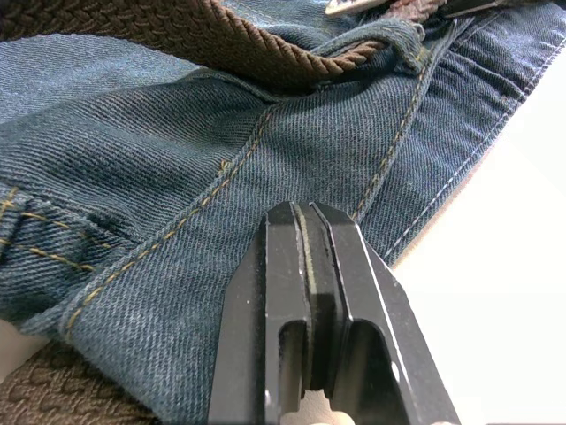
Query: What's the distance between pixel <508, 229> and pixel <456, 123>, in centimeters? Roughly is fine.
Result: Approximately 4 cm.
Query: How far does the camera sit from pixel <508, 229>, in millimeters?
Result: Pixel <508, 229> sits about 110 mm away.
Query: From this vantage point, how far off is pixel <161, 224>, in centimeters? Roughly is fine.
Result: Looks like 9 cm.
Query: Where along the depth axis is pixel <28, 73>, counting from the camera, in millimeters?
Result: The camera is 124 mm from pixel <28, 73>.
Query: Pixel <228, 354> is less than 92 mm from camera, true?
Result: Yes
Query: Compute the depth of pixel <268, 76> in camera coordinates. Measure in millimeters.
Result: 117 mm or so.
